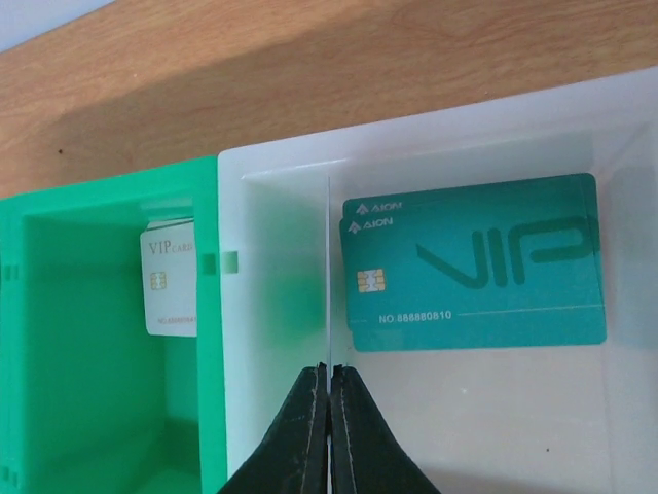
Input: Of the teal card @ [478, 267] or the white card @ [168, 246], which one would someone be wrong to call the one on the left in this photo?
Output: the teal card
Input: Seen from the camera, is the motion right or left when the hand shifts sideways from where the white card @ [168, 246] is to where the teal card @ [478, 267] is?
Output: right
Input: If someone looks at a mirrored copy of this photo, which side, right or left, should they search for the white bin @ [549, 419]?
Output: left
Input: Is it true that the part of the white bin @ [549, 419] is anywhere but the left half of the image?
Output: yes
